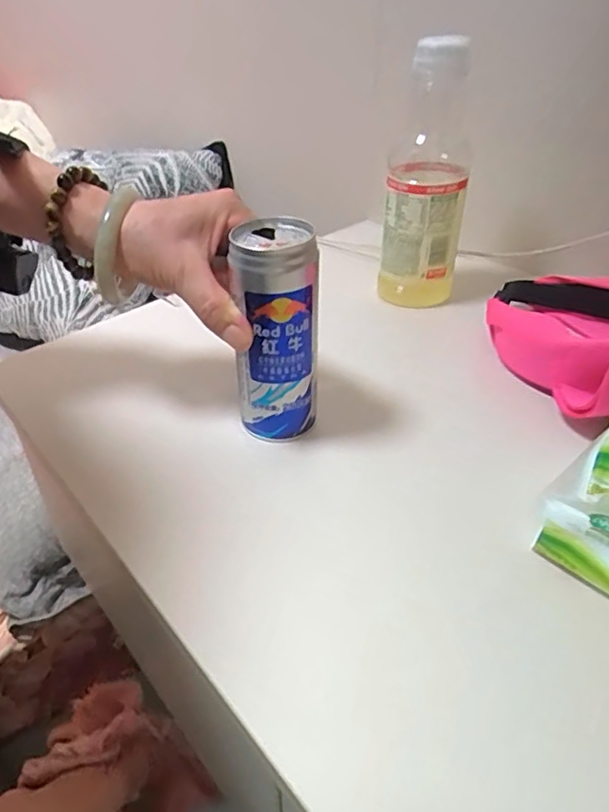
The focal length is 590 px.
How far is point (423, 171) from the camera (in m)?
0.456
